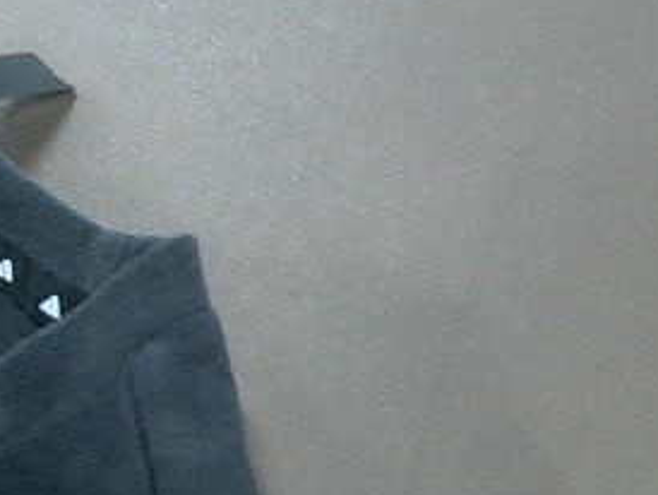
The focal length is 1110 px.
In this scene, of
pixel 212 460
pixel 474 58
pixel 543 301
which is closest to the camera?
pixel 212 460

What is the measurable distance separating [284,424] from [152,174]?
0.213ft

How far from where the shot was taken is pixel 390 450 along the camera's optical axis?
220 millimetres

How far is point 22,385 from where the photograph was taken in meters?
0.22

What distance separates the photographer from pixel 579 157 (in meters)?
0.24

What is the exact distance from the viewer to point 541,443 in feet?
0.72

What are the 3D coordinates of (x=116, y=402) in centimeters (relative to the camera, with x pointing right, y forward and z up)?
(-4.1, 21.0, -3.0)

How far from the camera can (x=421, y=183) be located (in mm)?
243

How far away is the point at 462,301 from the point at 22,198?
3.80 inches

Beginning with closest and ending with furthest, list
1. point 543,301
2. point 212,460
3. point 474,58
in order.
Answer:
point 212,460 < point 543,301 < point 474,58

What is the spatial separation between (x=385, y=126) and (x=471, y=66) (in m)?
0.02

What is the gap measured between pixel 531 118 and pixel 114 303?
0.319 feet

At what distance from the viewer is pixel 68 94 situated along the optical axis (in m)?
0.26

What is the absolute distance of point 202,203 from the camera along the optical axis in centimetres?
24.3

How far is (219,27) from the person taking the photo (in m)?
0.26

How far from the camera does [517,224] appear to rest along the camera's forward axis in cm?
23.8

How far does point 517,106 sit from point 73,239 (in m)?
0.10

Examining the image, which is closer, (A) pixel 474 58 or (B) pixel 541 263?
(B) pixel 541 263

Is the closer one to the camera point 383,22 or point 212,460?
point 212,460

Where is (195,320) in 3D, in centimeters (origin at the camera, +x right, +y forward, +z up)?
(-2.6, 21.8, -1.4)

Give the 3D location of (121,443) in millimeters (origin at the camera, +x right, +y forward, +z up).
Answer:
(-39, 207, -37)

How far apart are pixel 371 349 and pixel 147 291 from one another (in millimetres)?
47
